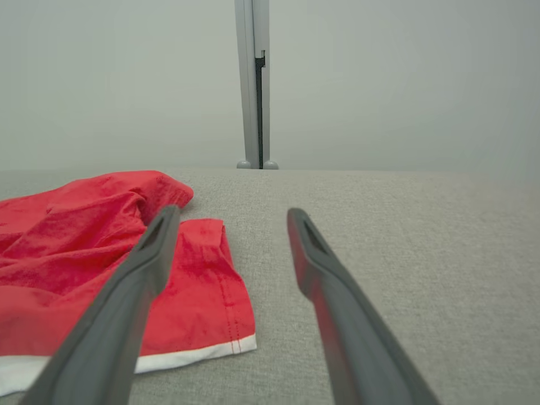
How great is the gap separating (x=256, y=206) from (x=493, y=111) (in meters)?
0.580

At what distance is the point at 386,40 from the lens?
0.547 m

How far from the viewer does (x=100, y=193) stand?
0.258 meters

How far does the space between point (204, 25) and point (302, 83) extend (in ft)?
0.793

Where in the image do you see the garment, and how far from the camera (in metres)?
(46,265), 0.200 metres

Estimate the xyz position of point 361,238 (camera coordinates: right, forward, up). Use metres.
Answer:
(0.088, 0.279, -0.035)

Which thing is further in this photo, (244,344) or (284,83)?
(284,83)

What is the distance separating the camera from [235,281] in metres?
0.202

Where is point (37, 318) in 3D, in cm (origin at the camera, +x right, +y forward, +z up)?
(-14.9, 15.7, -7.6)

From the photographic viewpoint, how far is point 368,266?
247 millimetres

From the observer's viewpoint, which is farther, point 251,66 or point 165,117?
point 165,117

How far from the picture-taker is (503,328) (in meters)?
0.202

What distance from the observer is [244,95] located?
631 mm

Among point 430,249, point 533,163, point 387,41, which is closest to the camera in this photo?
point 430,249

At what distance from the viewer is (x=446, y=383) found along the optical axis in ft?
0.566

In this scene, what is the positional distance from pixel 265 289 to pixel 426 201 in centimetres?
23.0

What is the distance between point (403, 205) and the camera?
331 millimetres

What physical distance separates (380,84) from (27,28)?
0.832 meters
